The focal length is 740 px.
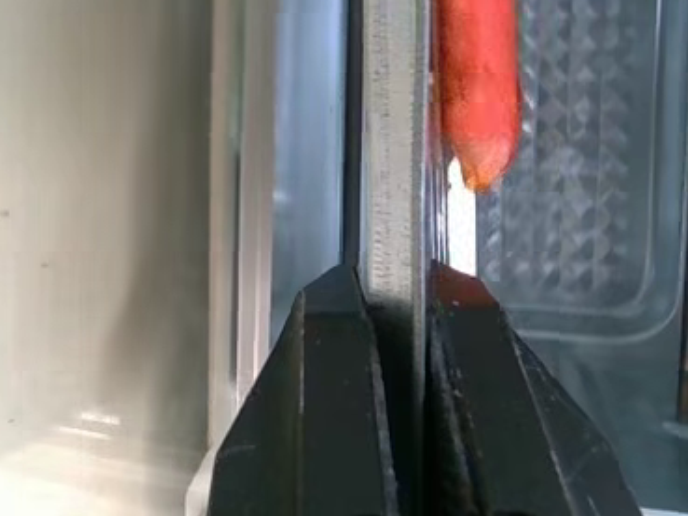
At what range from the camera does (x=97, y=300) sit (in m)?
0.23

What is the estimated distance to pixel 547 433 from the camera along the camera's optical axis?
0.07 metres

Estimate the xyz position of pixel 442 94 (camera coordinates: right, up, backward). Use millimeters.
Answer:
(14, 23, -102)

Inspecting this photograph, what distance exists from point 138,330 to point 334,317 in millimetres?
188

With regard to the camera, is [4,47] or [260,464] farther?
[4,47]

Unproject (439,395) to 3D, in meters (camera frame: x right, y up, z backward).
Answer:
(0.009, -0.013, -0.069)

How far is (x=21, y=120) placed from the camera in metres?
0.20

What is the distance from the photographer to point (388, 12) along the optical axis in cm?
7.7

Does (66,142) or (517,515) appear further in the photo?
(66,142)

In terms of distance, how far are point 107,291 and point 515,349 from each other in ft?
0.62

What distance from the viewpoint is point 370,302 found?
78 millimetres

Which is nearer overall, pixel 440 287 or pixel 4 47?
pixel 440 287

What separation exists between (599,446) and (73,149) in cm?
19.4

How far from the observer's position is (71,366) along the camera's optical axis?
224 millimetres

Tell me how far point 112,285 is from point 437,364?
18.8 centimetres

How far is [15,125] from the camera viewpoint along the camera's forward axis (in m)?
0.20

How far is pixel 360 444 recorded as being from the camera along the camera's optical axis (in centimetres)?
6.3

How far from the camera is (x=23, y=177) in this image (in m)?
0.20

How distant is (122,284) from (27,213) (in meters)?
0.05

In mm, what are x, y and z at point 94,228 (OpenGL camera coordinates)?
(-79, 10, -230)
